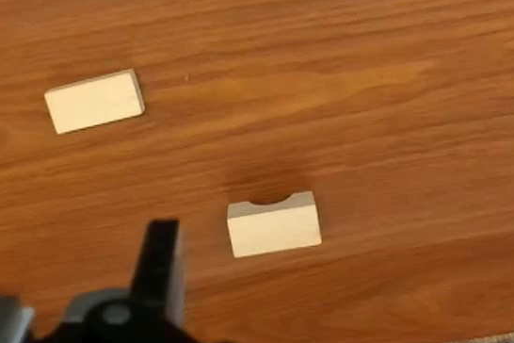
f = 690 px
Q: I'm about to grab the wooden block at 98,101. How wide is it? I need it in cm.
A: 3.1 centimetres wide.
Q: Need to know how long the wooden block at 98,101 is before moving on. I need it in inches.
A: I make the wooden block at 98,101 about 2.4 inches.
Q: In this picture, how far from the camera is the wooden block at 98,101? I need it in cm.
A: Its depth is about 46.2 centimetres.
